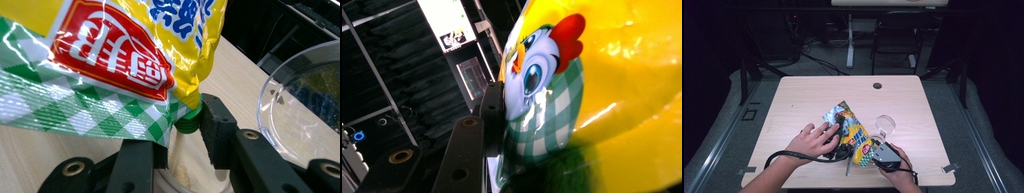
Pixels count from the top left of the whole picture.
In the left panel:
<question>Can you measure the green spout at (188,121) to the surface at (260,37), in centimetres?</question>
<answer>196.0 cm</answer>
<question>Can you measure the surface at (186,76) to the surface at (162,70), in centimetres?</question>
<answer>1.3 cm</answer>
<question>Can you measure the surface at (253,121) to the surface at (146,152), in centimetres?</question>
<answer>31.3 cm</answer>
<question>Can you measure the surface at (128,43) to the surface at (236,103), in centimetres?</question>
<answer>31.8 cm</answer>
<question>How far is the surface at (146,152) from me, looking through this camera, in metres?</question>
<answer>0.063 m</answer>
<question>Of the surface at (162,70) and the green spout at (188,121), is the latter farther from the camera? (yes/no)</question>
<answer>Yes</answer>
